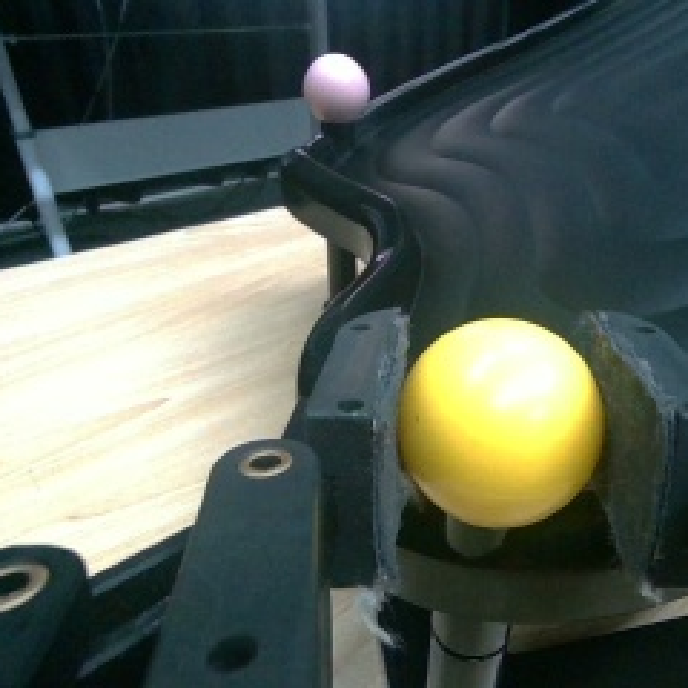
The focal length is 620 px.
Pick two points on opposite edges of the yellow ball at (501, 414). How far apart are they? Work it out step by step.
Real span: about 3.1 cm
Edges: (501, 319), (501, 526)
Span in pixels = 526 - 319 = 207 px
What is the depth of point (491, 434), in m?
0.08
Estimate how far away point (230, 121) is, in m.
1.64
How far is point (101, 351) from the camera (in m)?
0.33
